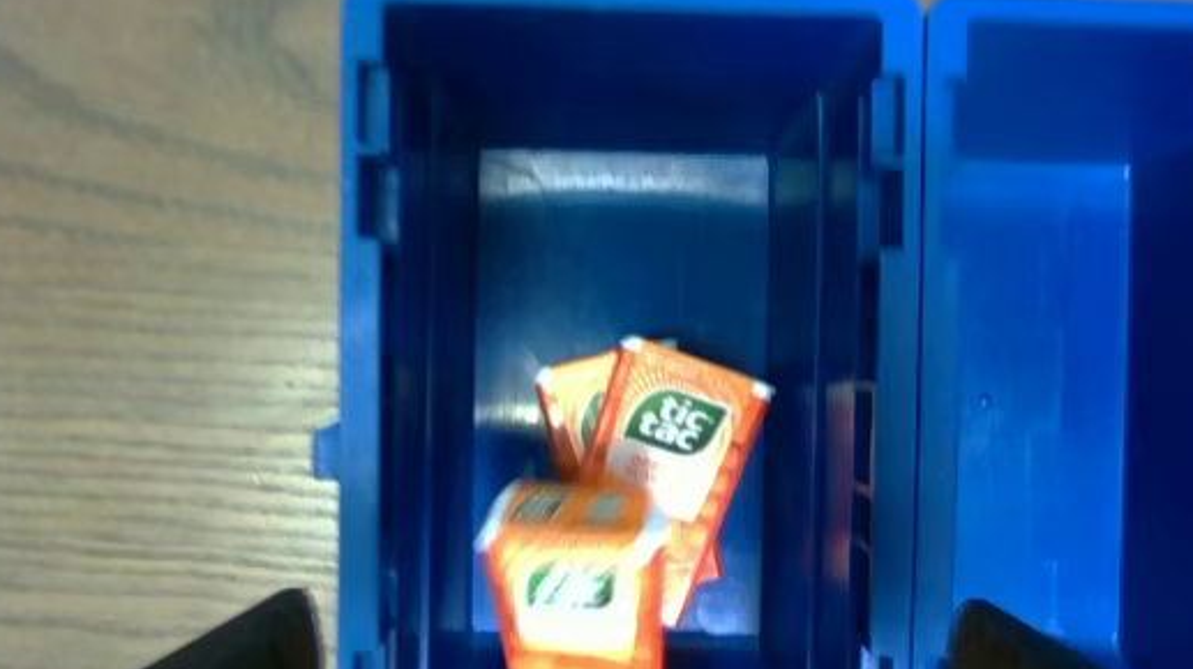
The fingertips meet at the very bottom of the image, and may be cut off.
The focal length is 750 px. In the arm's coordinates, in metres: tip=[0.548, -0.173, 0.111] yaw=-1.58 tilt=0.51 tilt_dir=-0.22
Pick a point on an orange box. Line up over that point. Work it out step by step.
Orange box: at (571, 540)
Spot straight below the gripper: (605, 546)
Offset right in the picture ≈ -0.007 m
Offset up in the picture ≈ 0.001 m
Picture right, in the arm's axes = (cos(yaw), sin(yaw)) = (cos(-1.58), sin(-1.58)) = (-0.009, -1.000)
Picture up, in the arm's axes = (-sin(yaw), cos(yaw)) = (1.000, -0.009)
Move = offset right · picture right + offset up · picture up = -0.007 · (-0.009, -1.000) + 0.001 · (1.000, -0.009) = (0.001, 0.007) m
New position = tip + move = (0.548, -0.173) + (0.001, 0.007) = (0.549, -0.166) m
Distance to move = √(0.001² + 0.007²) = 0.007 m
Lined up already (within 0.02 m)? 0.007 < 0.02, so yes
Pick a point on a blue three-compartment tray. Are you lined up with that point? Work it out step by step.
Blue three-compartment tray: at (991, 213)
Spot straight below the gripper: (605, 546)
Offset right in the picture ≈ 0.110 m
Offset up in the picture ≈ 0.084 m
Picture right, in the arm's axes = (cos(yaw), sin(yaw)) = (cos(-1.58), sin(-1.58)) = (-0.009, -1.000)
Picture up, in the arm's axes = (-sin(yaw), cos(yaw)) = (1.000, -0.009)
Move = offset right · picture right + offset up · picture up = 0.110 · (-0.009, -1.000) + 0.084 · (1.000, -0.009) = (0.083, -0.111) m
New position = tip + move = (0.548, -0.173) + (0.083, -0.111) = (0.631, -0.284) m
Distance to move = √(0.083² + (-0.111)²) = 0.139 m
Lined up (within 0.02 m)? 0.139 ≥ 0.02, so no
